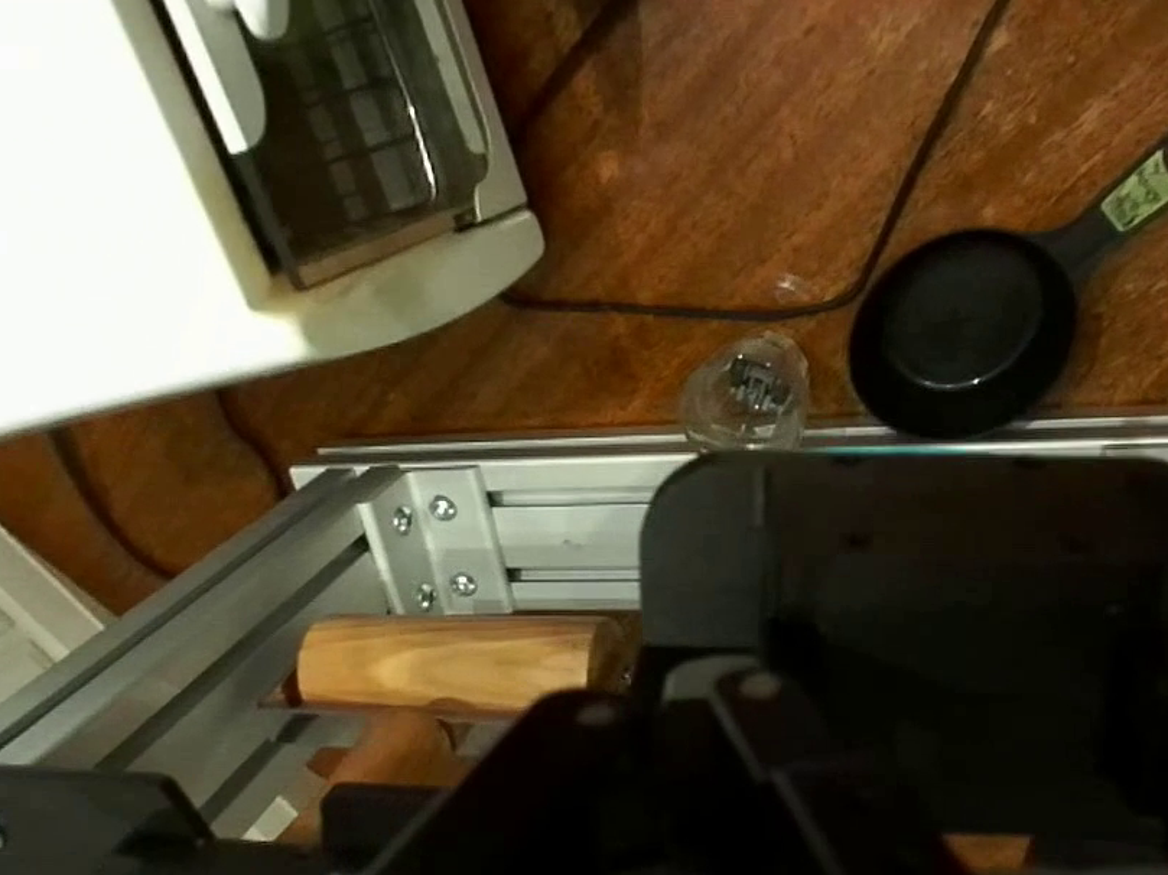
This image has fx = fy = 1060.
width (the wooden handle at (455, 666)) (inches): 1.3
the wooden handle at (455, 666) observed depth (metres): 0.371
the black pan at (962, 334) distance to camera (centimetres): 44.7
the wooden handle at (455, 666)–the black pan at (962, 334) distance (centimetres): 24.5
